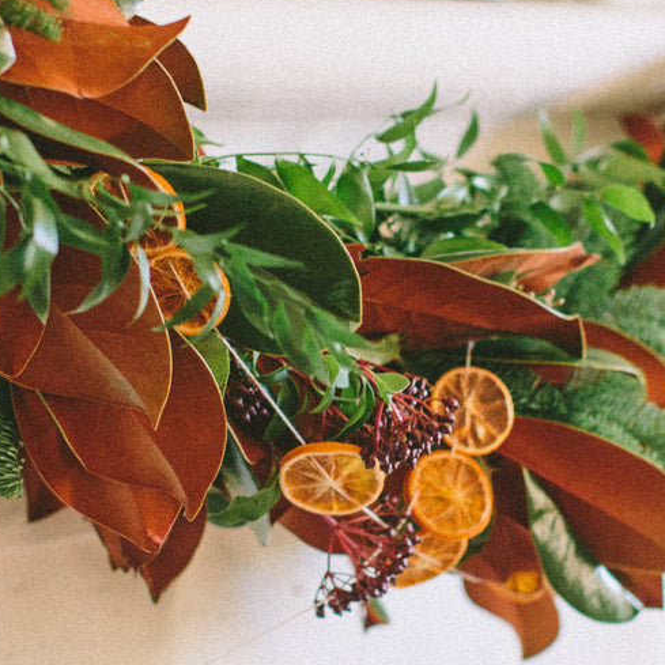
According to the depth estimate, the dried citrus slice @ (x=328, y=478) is 29.9 inches from the camera.
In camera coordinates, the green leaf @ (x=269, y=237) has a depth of 27.7 inches.
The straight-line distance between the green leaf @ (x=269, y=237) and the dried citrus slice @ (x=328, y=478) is 5.5 inches.
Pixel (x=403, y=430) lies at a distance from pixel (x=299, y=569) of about 10.6 inches.
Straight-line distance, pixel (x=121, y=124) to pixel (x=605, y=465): 14.1 inches.
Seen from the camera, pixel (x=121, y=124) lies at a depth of 27.3 inches.
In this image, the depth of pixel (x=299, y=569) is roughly 39.6 inches.
